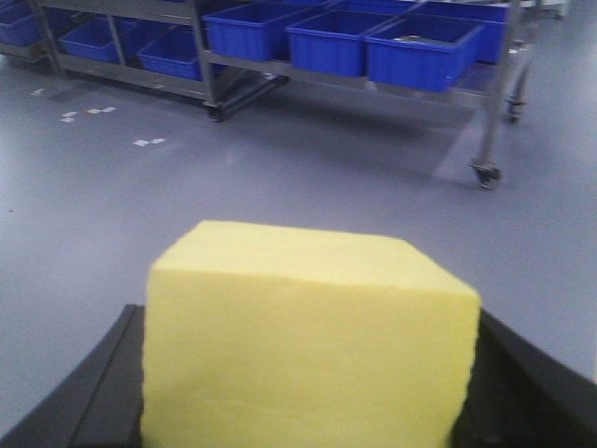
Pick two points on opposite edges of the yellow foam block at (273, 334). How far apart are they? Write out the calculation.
Physical size ~ 6.0 cm
Edges: (145, 334), (477, 334)
Size in the image = 477 - 145 = 332 px
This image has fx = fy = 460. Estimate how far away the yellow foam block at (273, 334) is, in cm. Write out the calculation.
Depth = focal length * physical size / size in the image = 460 * 6.0 / 332 = 8.3 cm
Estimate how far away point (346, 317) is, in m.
0.082
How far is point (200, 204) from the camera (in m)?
1.894
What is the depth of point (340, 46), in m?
1.842
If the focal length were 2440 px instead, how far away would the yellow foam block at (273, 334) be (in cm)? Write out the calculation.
Depth = focal length * physical size / size in the image = 2440 * 6.0 / 332 = 44.1 cm
